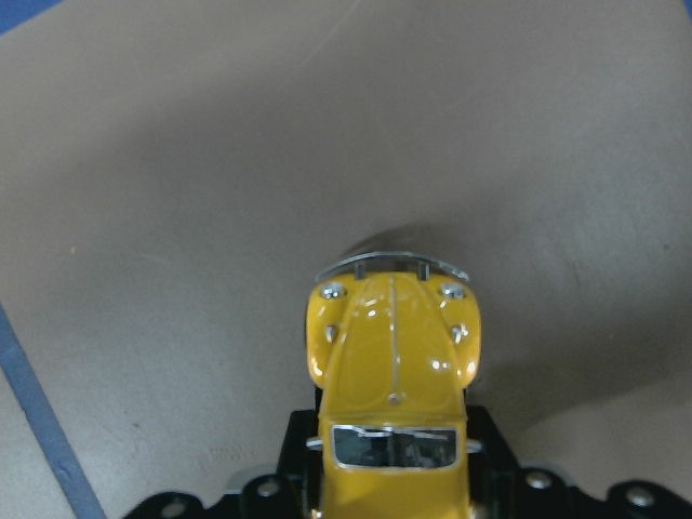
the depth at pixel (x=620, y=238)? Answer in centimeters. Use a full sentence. The camera is separated from pixel (x=620, y=238) by 15cm.
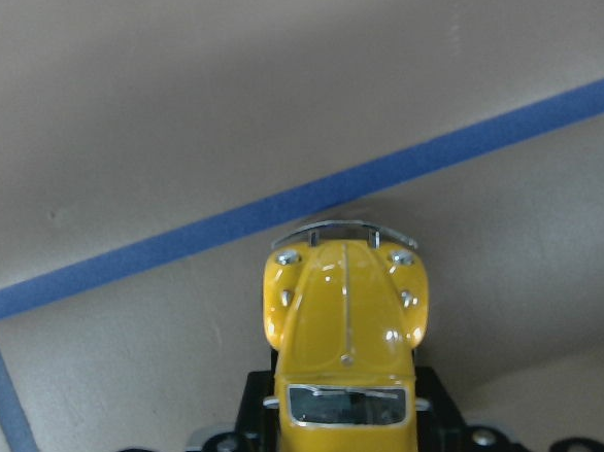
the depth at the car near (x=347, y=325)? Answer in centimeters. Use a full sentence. The camera is separated from the car near (x=347, y=325) by 13cm.
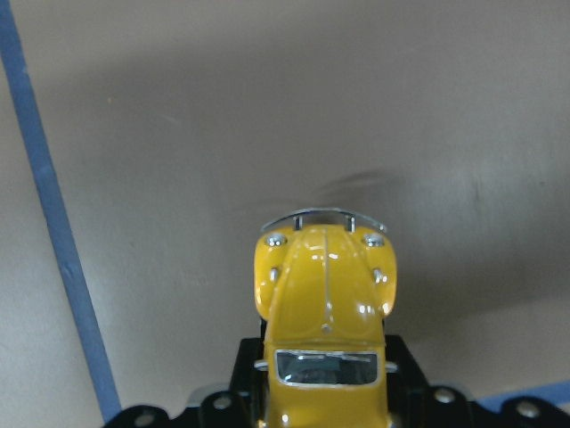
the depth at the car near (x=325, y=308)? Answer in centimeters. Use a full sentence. The camera is separated from the car near (x=325, y=308) by 13cm.
